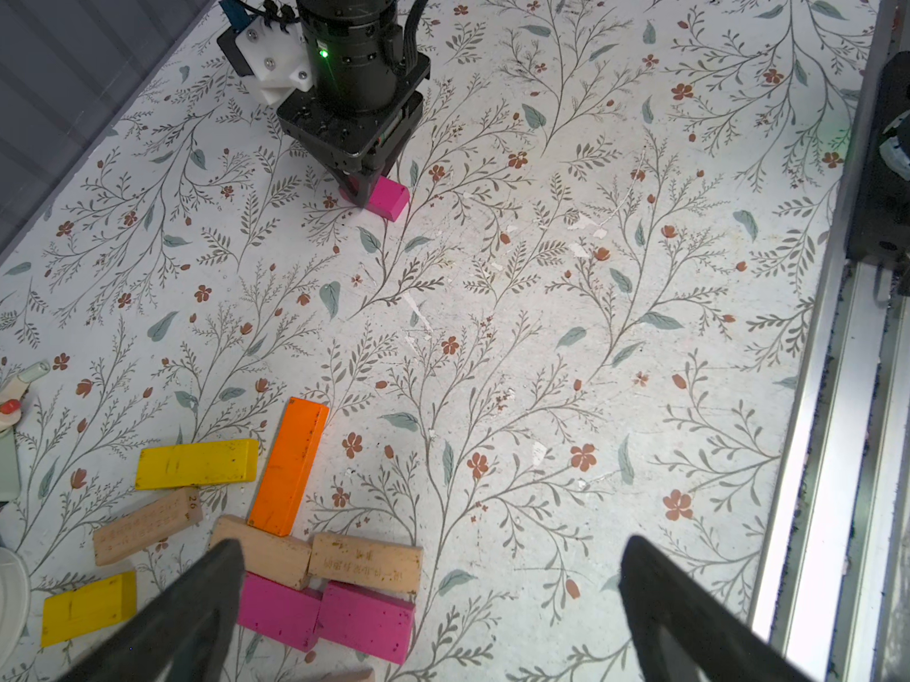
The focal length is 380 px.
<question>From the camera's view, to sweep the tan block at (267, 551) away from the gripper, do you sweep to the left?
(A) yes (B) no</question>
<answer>(A) yes</answer>
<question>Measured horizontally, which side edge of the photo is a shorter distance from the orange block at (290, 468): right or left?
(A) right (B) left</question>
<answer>(B) left</answer>
